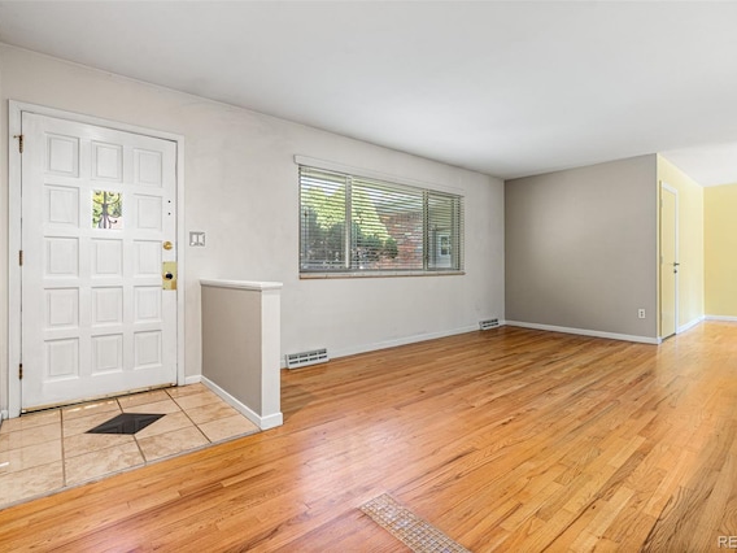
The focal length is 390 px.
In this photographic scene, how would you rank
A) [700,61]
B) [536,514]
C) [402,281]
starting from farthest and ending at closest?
1. [402,281]
2. [700,61]
3. [536,514]

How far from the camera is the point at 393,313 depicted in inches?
199

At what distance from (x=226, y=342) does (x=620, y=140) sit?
191 inches

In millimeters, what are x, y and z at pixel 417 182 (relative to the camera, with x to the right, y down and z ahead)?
(682, -1298, 5313)

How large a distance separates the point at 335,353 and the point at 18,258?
9.28ft

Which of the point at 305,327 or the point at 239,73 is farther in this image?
the point at 305,327

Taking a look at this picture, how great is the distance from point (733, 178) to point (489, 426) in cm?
724

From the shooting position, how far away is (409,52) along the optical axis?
272cm

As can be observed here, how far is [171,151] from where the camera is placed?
342cm

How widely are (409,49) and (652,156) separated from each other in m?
4.18

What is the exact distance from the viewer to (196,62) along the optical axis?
2949 millimetres

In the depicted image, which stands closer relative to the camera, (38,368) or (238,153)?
(38,368)

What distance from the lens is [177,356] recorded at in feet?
11.4

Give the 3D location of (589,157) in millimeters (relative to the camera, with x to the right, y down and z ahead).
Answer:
(3079, -1648, 5230)

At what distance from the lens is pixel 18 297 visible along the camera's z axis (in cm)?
283

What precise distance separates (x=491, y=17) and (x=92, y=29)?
253cm

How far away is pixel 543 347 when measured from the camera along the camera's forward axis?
493cm

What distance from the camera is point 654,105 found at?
3.48 metres

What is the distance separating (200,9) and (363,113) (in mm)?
1761

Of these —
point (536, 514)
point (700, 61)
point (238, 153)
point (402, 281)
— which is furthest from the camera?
point (402, 281)

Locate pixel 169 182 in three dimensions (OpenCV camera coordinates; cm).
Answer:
(-170, -81, 341)

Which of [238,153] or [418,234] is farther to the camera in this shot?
[418,234]

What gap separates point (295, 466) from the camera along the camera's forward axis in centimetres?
207
